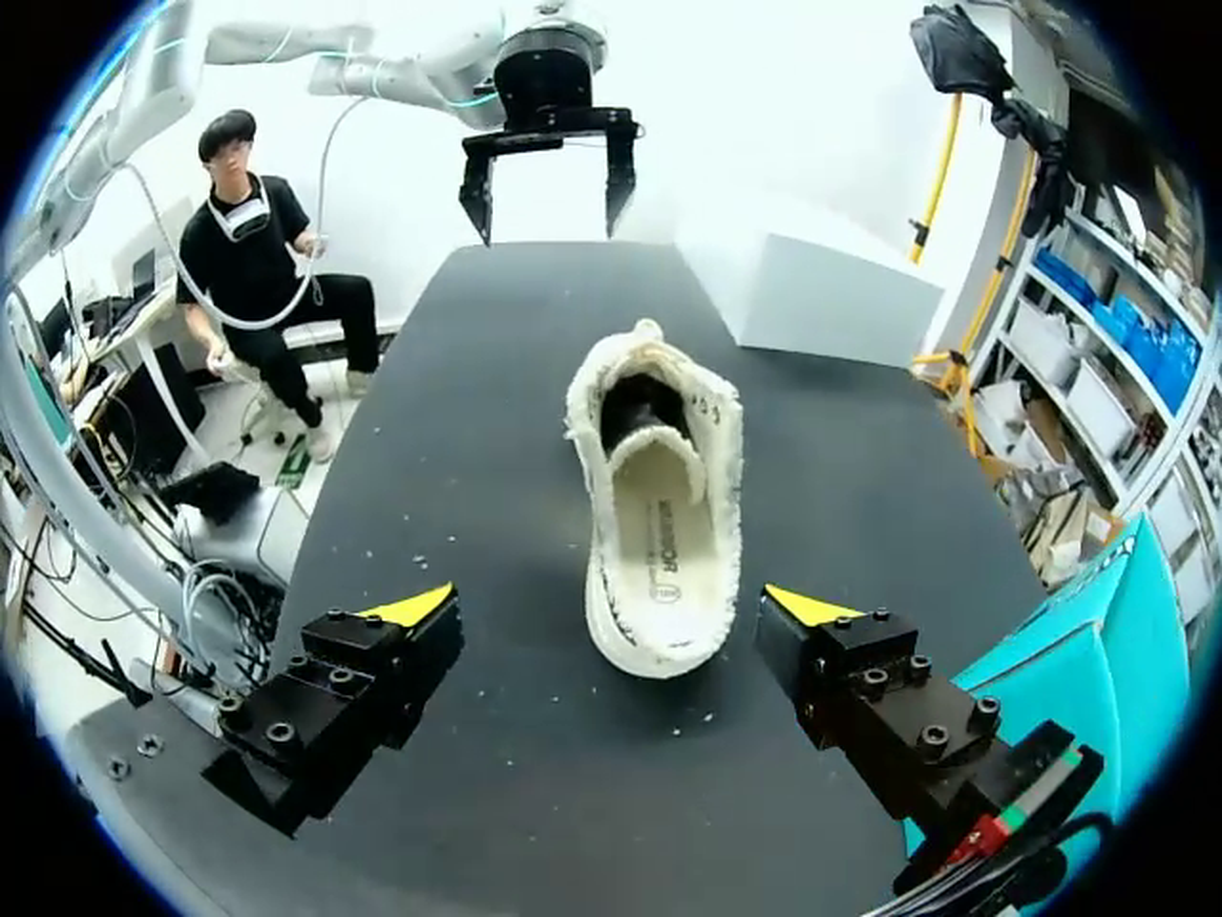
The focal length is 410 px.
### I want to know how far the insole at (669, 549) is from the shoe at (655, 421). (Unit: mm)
73 millimeters

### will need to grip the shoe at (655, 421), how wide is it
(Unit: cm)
7.4 centimeters

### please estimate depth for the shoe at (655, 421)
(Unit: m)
0.223 meters

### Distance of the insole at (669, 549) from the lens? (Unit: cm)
22.5 centimeters

